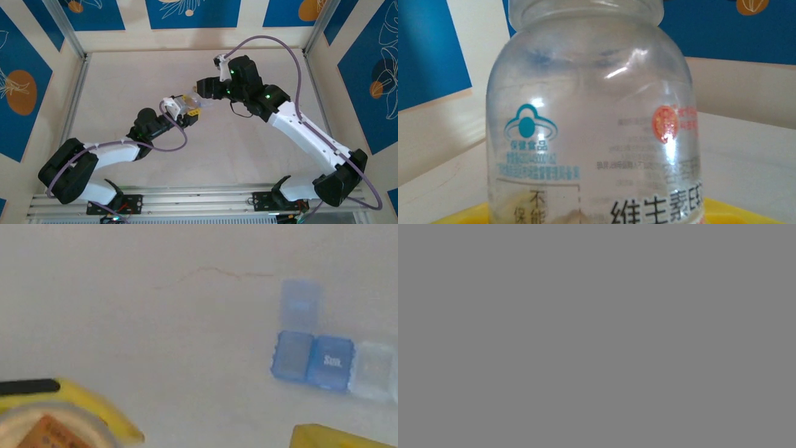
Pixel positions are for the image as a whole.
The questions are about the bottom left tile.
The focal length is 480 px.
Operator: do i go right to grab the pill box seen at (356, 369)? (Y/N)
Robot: Y
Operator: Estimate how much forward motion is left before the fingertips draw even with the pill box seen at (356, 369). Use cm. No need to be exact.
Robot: 21 centimetres
